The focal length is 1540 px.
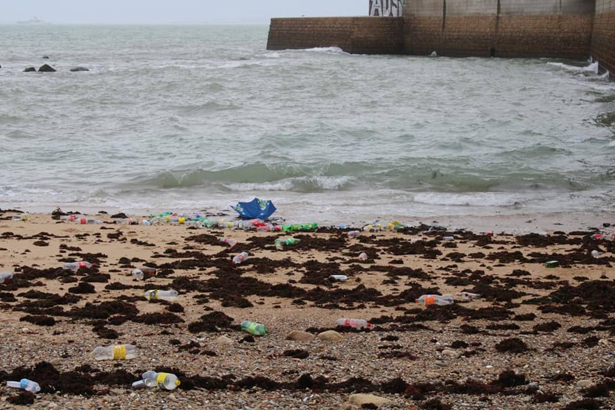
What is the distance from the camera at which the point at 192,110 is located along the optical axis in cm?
5138

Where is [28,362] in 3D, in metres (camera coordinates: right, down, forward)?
(-1.84, 1.03, 10.09)

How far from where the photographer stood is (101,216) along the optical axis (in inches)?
913

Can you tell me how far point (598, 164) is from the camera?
31855mm

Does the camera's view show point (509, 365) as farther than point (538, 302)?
No

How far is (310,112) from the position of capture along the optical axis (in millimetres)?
50345

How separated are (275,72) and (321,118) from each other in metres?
31.5

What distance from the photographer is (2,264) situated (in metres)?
16.0

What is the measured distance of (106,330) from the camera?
38.2 ft

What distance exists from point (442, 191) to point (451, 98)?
2944 cm

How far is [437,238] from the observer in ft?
66.6

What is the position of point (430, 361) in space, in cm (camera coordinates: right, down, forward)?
(86, 109, 1074)

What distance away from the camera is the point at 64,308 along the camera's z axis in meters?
12.9

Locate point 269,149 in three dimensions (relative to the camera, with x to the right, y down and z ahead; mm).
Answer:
(-894, -1311, 36117)

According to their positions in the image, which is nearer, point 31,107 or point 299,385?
point 299,385

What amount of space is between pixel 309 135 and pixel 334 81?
29006 mm

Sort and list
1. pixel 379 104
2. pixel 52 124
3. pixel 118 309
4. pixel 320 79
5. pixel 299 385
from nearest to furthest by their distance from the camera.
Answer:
1. pixel 299 385
2. pixel 118 309
3. pixel 52 124
4. pixel 379 104
5. pixel 320 79

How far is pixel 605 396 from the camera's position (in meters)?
9.22

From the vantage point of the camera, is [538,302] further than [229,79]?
No

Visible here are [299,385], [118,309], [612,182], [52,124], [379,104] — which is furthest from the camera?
[379,104]

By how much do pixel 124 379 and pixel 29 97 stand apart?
48.6 m

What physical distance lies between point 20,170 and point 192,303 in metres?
18.2

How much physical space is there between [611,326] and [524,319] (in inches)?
37.7
